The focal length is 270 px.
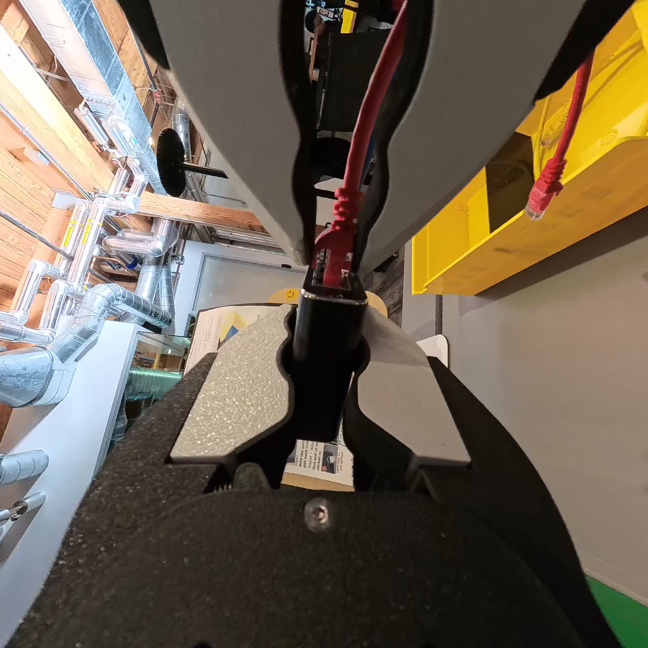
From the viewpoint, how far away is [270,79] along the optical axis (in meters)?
0.049

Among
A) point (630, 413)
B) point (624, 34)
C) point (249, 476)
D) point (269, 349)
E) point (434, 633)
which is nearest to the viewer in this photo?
point (434, 633)

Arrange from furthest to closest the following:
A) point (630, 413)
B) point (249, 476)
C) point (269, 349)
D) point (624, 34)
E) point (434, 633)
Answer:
point (624, 34) → point (630, 413) → point (269, 349) → point (249, 476) → point (434, 633)

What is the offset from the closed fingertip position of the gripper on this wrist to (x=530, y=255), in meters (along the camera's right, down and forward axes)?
(0.246, -0.072, 0.178)

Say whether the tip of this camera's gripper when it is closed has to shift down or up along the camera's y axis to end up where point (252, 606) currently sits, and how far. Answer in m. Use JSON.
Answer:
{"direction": "down", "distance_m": 0.050}

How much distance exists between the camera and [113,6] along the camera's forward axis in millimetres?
3020

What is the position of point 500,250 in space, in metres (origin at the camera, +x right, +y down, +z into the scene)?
(0.200, -0.083, 0.310)

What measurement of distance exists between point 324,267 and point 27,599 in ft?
11.883

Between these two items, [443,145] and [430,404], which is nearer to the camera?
[443,145]

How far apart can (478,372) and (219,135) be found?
0.452m

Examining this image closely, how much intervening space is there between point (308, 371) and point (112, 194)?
137.51 inches

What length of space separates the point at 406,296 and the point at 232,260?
4.112 m

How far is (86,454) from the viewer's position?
7.563 feet

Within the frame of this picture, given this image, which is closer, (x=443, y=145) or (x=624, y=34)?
(x=443, y=145)

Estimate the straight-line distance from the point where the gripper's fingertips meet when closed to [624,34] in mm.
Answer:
416

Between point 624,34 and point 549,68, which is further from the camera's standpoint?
point 624,34

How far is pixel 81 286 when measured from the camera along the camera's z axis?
2.431m

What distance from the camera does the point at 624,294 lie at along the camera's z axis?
24.7 cm

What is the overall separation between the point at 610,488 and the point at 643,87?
1.206 feet

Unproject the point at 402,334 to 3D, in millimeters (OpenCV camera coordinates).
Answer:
(30, 4, 105)

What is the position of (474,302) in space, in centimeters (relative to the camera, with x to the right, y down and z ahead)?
(24.6, -3.5, 44.5)

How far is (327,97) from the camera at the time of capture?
4.114 ft

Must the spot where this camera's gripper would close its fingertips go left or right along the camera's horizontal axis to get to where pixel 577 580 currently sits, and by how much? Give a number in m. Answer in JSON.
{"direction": "right", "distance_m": 0.044}

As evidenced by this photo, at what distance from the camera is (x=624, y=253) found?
252 millimetres

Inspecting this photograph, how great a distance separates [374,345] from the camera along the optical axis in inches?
3.86

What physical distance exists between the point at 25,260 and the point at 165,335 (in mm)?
1391

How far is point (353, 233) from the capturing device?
0.279ft
